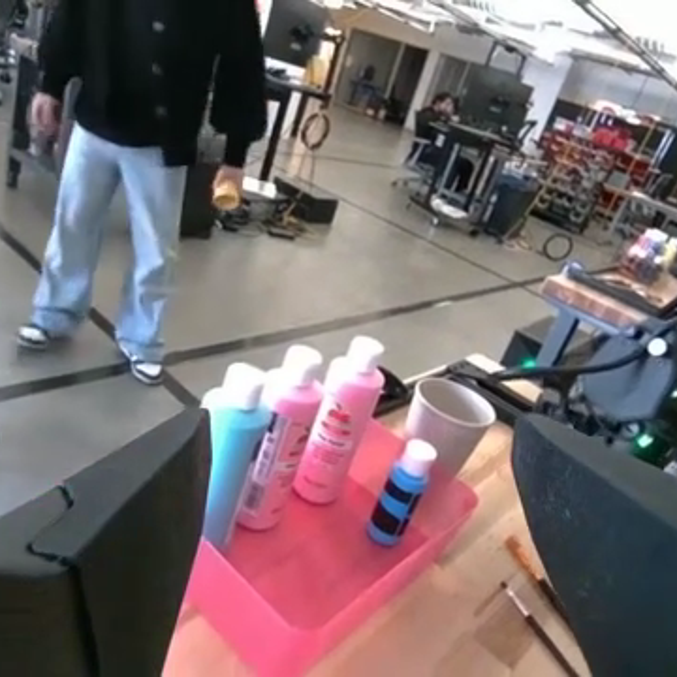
**Which direction, left or right, aligns the end effector with the small blue bottle at (405, 488)?
(A) left (B) right**
(B) right

**Which direction, left or right, aligns the end effector with the teal tall bottle at (241, 416)?
(A) right (B) left**
(B) left

**For the gripper to line up with the small blue bottle at (405, 488), what vertical move in the gripper frame is needed?
(A) 9.4 in up (B) 9.4 in down**
(B) 9.4 in down

**What's the straight-line gap from fingertip to the tall pink bottle at (354, 377)?
(A) 16.2 in (B) 66.8 in (C) 135.5 in (D) 32.9 in**
(A) 16.2 in

**How far ahead of the fingertips is the teal tall bottle at (241, 416), measured along the gripper's pointing direction?
(A) 15.9 in (B) 10.9 in**
(B) 10.9 in

